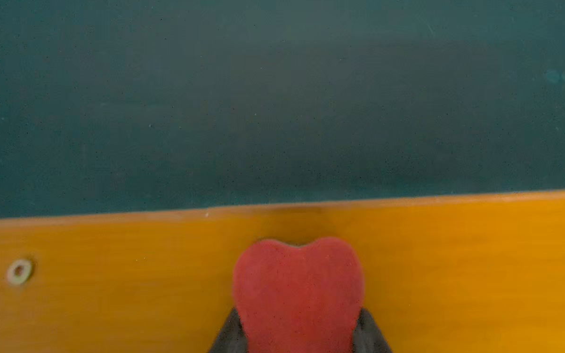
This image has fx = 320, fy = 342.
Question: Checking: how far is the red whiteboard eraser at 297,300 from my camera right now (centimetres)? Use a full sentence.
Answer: From the viewpoint of this photo, the red whiteboard eraser at 297,300 is 8.1 cm away.

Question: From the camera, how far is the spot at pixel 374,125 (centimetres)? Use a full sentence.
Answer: Measured from the camera, the spot at pixel 374,125 is 25.6 cm away.

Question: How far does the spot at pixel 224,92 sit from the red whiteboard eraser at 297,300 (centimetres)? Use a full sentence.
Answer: The vector from the red whiteboard eraser at 297,300 to the spot at pixel 224,92 has a length of 21.5 cm.

